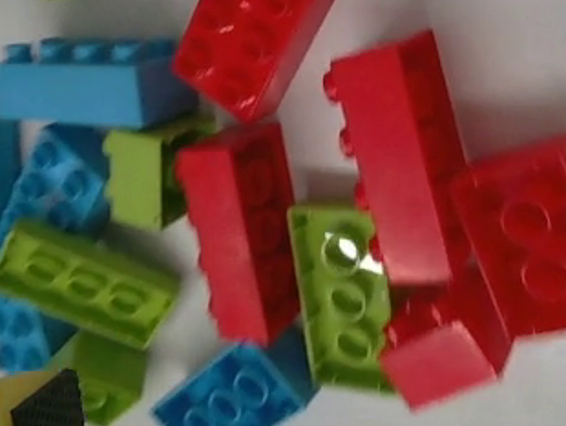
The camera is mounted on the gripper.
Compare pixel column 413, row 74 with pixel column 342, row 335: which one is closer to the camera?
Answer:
pixel column 413, row 74
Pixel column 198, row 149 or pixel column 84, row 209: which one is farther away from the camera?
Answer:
pixel column 84, row 209
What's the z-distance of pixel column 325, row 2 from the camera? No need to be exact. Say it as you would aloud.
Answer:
twenty centimetres
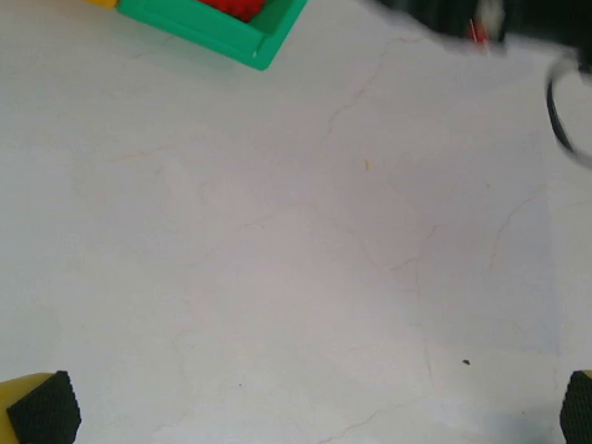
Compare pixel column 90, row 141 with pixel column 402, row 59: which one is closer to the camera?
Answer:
pixel column 90, row 141
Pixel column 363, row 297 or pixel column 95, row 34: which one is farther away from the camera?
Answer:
pixel column 363, row 297
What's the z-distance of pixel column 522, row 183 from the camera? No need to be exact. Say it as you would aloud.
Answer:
sixty-four centimetres
